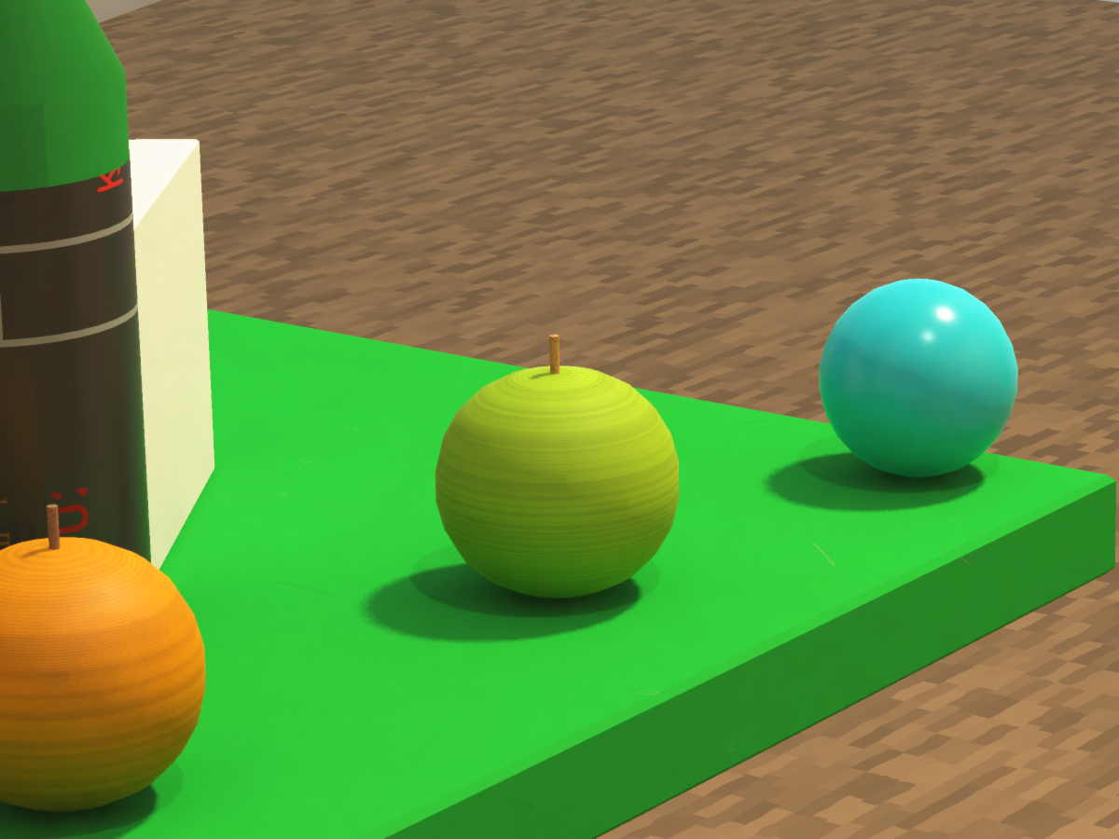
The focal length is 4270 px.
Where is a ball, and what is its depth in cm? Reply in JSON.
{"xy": [918, 378], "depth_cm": 119.6}
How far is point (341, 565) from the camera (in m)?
1.16
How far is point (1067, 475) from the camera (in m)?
1.23
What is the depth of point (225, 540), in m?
1.19
